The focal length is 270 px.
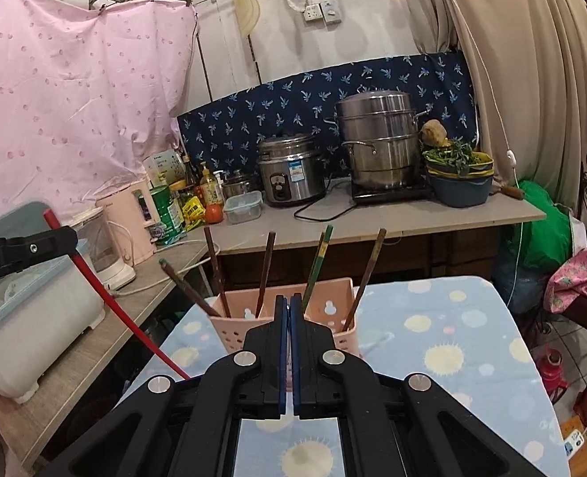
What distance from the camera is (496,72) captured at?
0.734m

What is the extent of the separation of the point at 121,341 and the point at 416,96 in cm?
134.3

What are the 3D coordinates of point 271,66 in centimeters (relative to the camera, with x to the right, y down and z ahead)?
(-10.3, -85.0, 116.7)

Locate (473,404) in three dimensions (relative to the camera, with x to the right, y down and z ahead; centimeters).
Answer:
(23.2, 21.2, 24.7)

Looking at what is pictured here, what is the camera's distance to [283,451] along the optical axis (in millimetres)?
268

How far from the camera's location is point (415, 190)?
842 mm

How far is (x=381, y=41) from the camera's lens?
3.345 ft

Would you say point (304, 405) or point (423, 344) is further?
point (423, 344)

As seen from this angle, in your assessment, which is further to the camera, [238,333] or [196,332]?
[196,332]

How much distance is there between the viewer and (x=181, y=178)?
51.02 inches

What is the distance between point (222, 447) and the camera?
0.149ft

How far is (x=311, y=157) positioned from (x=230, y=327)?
80.1 cm

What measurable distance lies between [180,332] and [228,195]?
2.613ft

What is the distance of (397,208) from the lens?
0.831 m

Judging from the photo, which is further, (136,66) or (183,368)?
(136,66)

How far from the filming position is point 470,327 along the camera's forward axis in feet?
1.210

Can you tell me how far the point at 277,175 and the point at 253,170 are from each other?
416 mm

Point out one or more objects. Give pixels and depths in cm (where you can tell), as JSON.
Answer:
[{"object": "red chopstick", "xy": [109, 297]}, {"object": "basket", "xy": [331, 306], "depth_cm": 36.5}]
